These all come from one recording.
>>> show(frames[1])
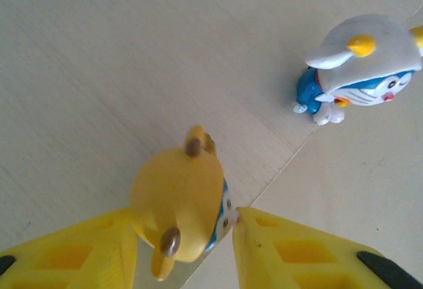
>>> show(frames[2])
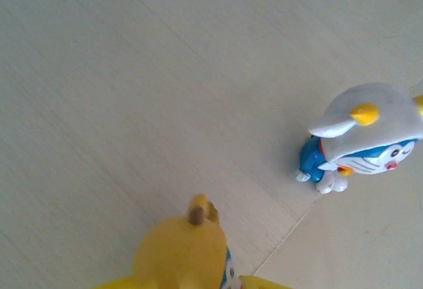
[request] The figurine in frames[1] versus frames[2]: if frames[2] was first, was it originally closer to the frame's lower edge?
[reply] yes
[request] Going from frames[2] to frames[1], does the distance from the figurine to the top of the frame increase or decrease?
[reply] decrease
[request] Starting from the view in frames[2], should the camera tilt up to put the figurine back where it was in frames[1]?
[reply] no
